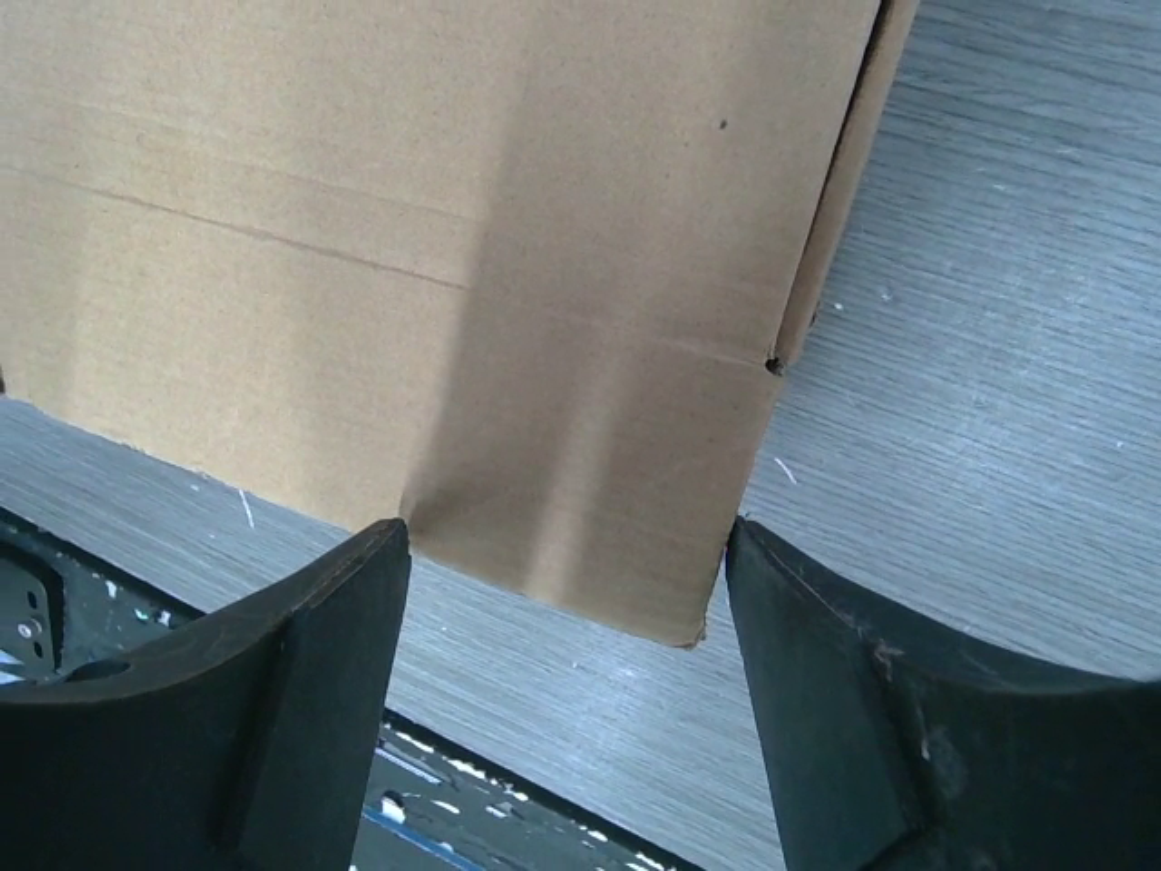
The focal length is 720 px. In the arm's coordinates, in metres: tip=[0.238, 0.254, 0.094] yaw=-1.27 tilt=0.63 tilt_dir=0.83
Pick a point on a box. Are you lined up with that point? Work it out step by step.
Box: at (468, 271)
Going straight down, the gripper lands at: (560, 529)
Gap right in the image ≈ -0.017 m
Gap up in the image ≈ 0.052 m
Image right, in the arm's axes = (cos(yaw), sin(yaw)) = (cos(-1.27), sin(-1.27)) = (0.296, -0.955)
Image up, in the arm's axes = (-sin(yaw), cos(yaw)) = (0.955, 0.296)
Move = gap right · image right + gap up · image up = -0.017 · (0.296, -0.955) + 0.052 · (0.955, 0.296) = (0.045, 0.032) m
New position = tip + move = (0.238, 0.254) + (0.045, 0.032) = (0.283, 0.286) m
Distance to move = √(0.045² + 0.032²) = 0.055 m
Lined up (within 0.02 m)? 0.055 ≥ 0.02, so no
